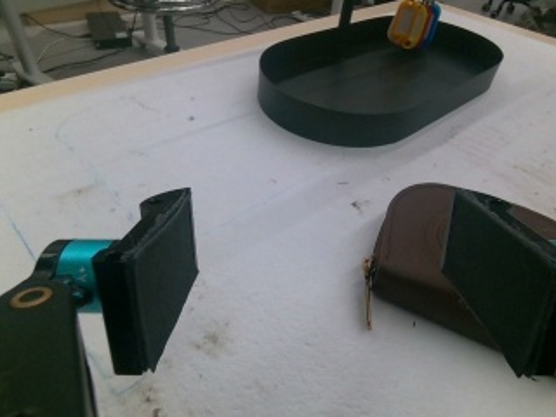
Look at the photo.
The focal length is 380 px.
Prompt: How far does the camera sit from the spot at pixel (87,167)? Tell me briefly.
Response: The depth of the spot at pixel (87,167) is 10.3 in.

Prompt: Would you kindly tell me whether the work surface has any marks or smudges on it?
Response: Yes, there are some smudges and faint blue lines on it.

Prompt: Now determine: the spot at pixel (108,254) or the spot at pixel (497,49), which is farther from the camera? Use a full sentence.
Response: Comparing the spot at pixel (497,49) and the spot at pixel (108,254), the more distant object is the spot at pixel (497,49).

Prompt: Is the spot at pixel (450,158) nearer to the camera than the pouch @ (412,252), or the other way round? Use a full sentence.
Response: Between the pouch @ (412,252) and the spot at pixel (450,158), the one more in the foreground is the pouch @ (412,252).

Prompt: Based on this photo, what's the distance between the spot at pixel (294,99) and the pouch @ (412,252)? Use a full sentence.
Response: The vector from the spot at pixel (294,99) to the pouch @ (412,252) has a length of 6.1 in.

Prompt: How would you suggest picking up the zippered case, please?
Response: Please grip it gently across its sides, keeping the fingers clear of the zipper pull so it doesn't snag.

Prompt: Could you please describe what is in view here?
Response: Two black gripper fingers reach over a white, slightly marked work surface, with a brown zippered case by the right-hand finger. Further back is a dark oval tray with low walls, with yellow and blue tags at its far side. Beyond the table edge, parts of a cluttered floor with cables and furniture legs can be seen.

